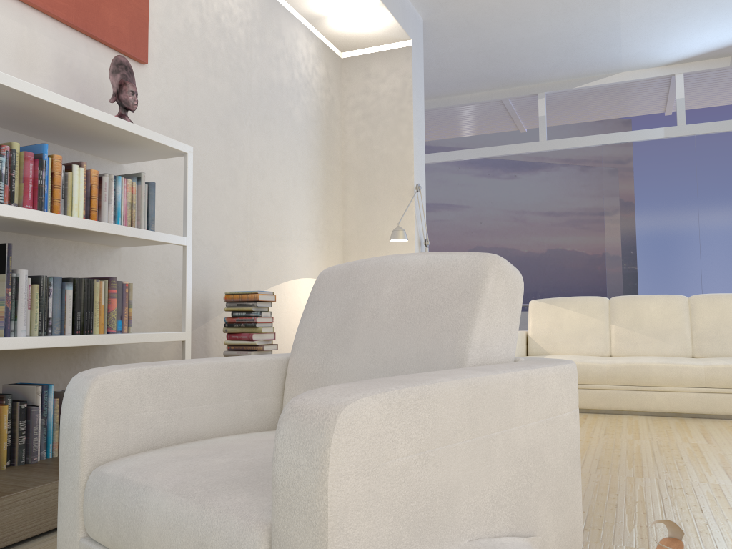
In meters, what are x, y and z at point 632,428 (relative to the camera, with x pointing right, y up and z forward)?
(1.64, -0.94, 3.89)

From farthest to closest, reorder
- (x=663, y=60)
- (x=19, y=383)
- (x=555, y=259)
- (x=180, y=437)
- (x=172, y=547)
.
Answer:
(x=555, y=259), (x=663, y=60), (x=19, y=383), (x=180, y=437), (x=172, y=547)

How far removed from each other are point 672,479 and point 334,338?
181 cm

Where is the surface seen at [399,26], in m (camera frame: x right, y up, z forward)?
(0.29, 2.17, 5.54)

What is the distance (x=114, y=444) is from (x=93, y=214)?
1.48 metres

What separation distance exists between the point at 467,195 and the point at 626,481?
421 inches

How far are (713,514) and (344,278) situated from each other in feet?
5.08

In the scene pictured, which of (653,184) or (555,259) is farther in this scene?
(555,259)

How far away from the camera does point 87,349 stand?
122 inches

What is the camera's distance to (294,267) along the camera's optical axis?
507 centimetres

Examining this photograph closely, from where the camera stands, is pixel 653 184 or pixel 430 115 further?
pixel 430 115

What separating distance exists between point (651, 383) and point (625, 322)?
754 mm

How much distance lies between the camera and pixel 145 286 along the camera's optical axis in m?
3.49

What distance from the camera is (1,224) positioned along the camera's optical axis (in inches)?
98.6

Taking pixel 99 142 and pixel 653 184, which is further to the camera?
pixel 653 184

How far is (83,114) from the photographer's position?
2.56 metres

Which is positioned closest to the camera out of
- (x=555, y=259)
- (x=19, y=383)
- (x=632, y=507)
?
(x=632, y=507)

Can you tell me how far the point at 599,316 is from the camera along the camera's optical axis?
16.7ft

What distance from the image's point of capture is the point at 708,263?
23.2 feet

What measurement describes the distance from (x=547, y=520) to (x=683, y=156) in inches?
275

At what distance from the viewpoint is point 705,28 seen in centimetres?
639

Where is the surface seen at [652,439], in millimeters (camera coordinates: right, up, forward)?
(1590, -919, 3521)

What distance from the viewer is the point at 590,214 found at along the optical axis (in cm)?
1386
